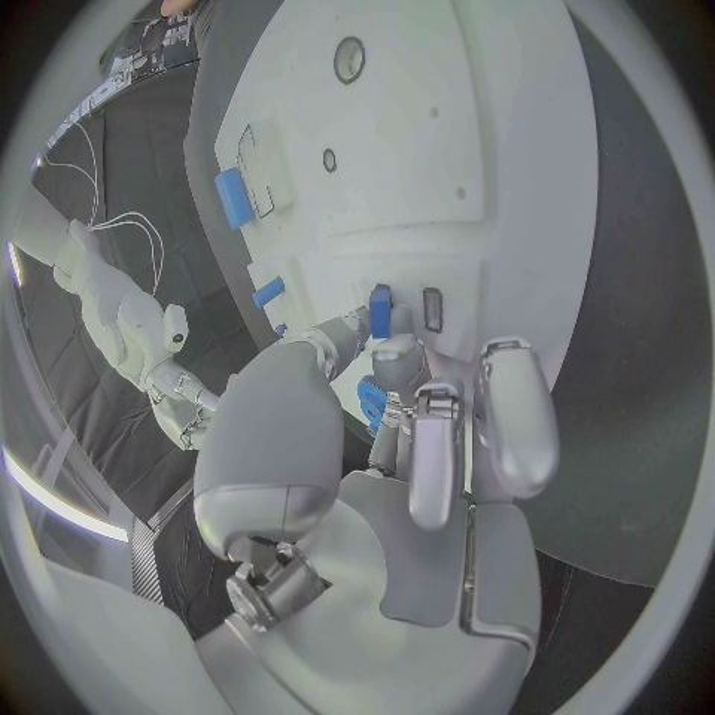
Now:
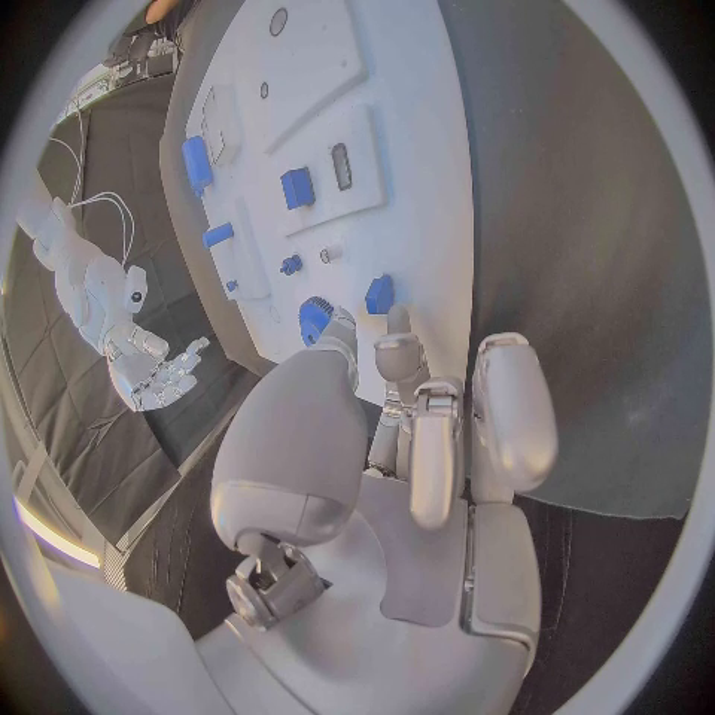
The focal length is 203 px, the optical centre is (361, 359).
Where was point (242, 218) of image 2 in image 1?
[294, 275]
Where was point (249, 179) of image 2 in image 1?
[305, 244]
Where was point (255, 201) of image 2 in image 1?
[313, 269]
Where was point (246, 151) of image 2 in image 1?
[300, 212]
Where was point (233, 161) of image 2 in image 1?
[281, 213]
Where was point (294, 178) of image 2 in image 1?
[377, 303]
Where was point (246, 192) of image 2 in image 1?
[300, 254]
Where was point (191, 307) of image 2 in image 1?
[224, 301]
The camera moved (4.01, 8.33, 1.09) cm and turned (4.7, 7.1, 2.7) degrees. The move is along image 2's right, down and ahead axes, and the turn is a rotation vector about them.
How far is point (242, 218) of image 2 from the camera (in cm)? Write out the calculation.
Match in image 1: (294, 275)
Lens distortion: too large to triangulate
Depth ≈ 19.4 cm
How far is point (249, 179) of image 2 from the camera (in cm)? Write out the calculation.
Match in image 1: (305, 244)
Lens distortion: too large to triangulate
Depth ≈ 16.6 cm
